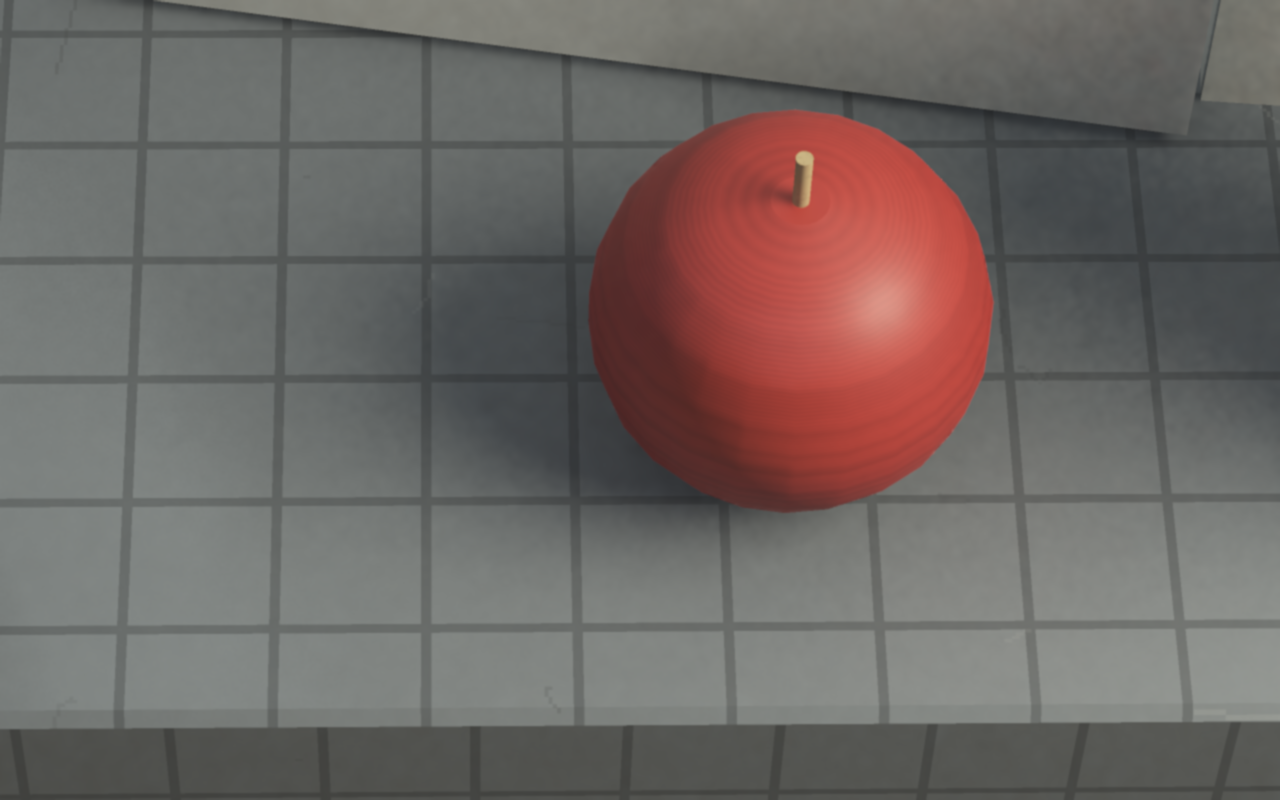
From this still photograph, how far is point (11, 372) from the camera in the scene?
2.451 ft

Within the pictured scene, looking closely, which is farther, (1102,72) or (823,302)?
(1102,72)

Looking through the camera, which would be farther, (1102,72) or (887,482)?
(1102,72)

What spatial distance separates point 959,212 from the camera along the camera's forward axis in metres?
0.715

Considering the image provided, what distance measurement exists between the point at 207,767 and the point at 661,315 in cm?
9.8

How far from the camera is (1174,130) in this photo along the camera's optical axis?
0.775 metres

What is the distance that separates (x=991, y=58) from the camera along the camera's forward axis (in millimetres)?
767

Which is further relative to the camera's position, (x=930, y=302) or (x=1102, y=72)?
(x=1102, y=72)

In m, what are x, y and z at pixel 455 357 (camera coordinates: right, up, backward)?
(-0.029, 0.007, -0.751)

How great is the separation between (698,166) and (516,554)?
2.64 inches

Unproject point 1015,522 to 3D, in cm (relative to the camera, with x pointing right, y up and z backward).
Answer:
(5.7, -1.9, -73.7)

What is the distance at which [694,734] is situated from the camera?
720 mm

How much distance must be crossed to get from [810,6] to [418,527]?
10.5 cm

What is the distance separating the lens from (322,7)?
2.561 ft

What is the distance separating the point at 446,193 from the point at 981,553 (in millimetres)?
105

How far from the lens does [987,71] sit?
2.525 ft

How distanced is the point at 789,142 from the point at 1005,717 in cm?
9.1

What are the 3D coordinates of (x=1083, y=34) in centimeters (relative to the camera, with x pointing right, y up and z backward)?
(6.9, 5.7, -75.9)

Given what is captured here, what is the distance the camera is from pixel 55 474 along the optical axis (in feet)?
2.418

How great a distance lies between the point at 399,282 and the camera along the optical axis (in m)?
0.759

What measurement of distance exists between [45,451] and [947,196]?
143mm
